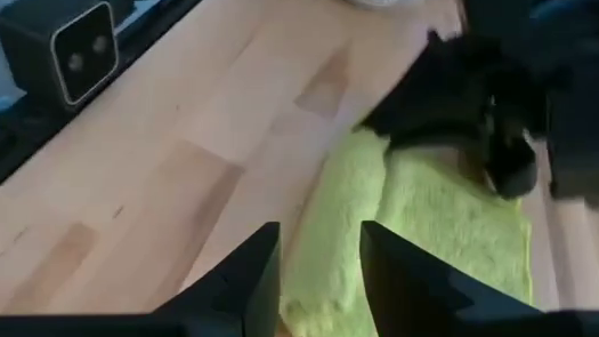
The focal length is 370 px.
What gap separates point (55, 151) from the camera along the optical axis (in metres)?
0.18

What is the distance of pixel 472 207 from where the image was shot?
262mm

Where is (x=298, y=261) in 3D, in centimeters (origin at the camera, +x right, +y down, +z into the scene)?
(-0.1, 4.8, 19.3)

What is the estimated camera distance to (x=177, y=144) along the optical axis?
0.685 feet

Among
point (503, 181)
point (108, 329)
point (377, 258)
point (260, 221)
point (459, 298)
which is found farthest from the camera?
point (503, 181)

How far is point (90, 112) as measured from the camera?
0.658ft

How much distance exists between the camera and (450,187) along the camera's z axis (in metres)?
0.26

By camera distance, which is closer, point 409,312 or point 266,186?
point 409,312

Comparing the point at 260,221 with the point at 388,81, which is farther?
the point at 388,81

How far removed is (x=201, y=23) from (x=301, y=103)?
98mm

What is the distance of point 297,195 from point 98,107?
123 millimetres

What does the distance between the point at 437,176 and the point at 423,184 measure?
1.4 cm

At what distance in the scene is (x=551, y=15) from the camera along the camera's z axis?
18.2 centimetres

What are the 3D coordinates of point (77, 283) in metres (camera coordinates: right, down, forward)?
(-0.095, 0.049, 0.153)

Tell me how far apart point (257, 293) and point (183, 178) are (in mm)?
143

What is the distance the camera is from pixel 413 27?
0.38 meters

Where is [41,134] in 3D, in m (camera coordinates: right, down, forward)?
(-0.130, -0.017, 0.181)

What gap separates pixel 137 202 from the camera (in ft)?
0.60

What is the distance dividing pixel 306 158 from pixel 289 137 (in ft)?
0.06

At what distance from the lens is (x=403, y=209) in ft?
0.79

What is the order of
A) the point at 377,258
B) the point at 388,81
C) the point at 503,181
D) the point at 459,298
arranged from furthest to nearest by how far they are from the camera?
the point at 388,81 > the point at 503,181 > the point at 377,258 > the point at 459,298

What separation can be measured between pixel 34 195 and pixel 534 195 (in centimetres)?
33.4

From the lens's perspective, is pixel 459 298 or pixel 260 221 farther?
pixel 260 221
